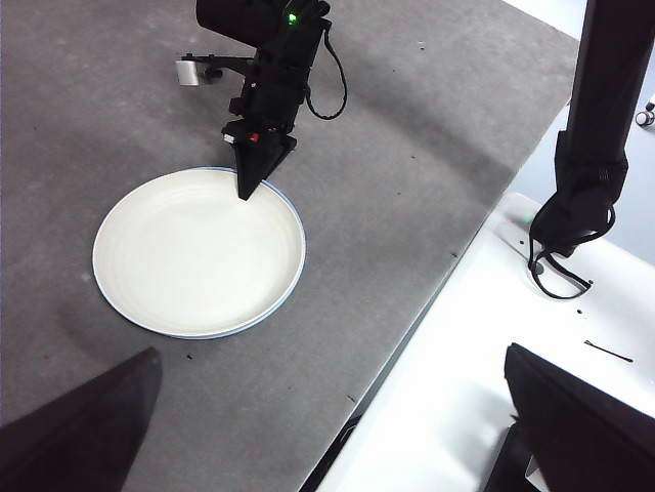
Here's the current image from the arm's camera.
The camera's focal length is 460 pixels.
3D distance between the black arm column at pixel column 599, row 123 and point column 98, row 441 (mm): 510
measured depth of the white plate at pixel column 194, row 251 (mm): 501
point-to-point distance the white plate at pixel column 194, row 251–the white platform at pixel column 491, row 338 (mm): 336
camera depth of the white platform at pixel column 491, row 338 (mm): 510
